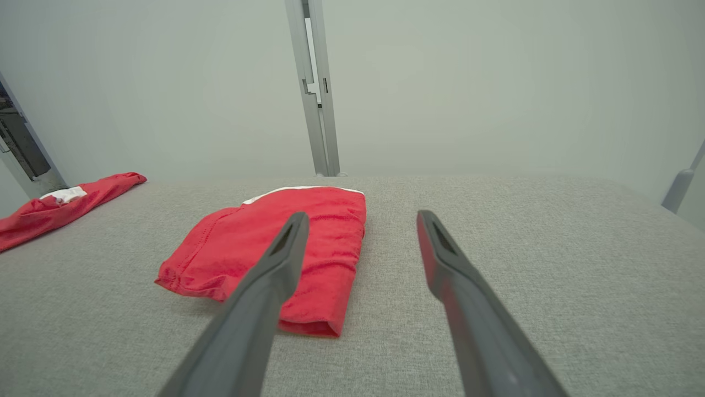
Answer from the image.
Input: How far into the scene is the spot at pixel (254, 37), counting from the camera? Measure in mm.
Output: about 660 millimeters
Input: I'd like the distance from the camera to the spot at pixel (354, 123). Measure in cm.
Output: about 73.3 centimeters
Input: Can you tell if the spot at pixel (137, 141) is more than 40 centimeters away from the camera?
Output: yes
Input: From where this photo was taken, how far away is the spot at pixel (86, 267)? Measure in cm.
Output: about 31.0 centimeters
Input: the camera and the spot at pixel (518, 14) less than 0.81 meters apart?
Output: yes
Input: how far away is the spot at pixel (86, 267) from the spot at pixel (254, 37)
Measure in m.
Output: about 0.594 meters
